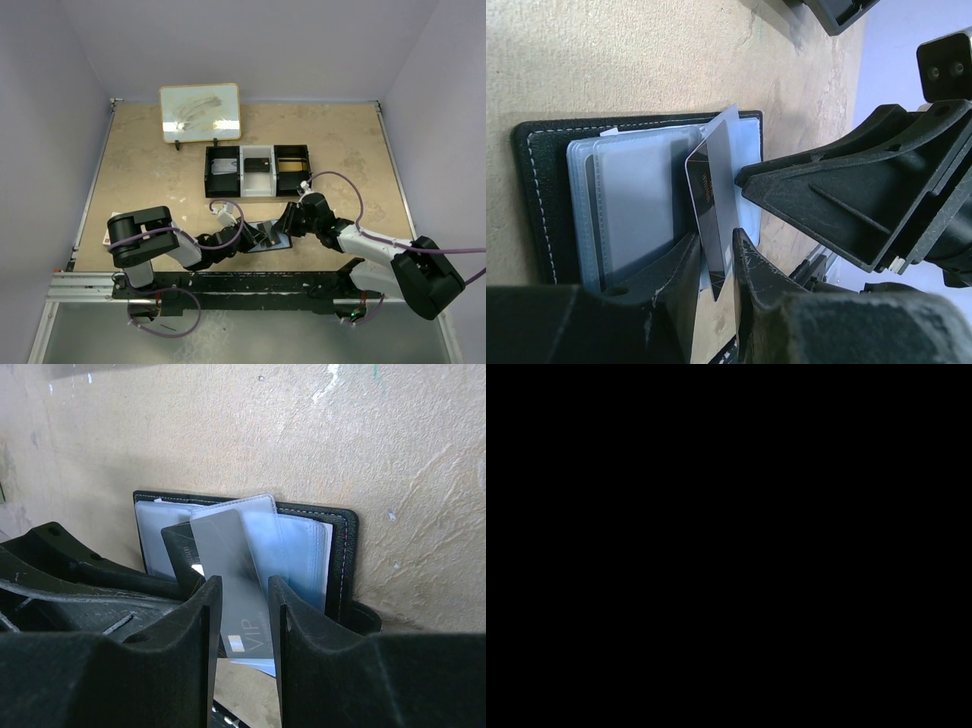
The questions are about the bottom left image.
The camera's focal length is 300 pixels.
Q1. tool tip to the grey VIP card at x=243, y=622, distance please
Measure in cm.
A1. approx 2.9cm

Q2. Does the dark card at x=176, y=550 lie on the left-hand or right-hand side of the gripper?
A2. Left, judging by the image.

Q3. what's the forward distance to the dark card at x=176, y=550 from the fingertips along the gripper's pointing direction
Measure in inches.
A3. The dark card at x=176, y=550: 1.2in.

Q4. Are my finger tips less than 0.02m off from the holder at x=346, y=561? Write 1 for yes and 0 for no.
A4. 0

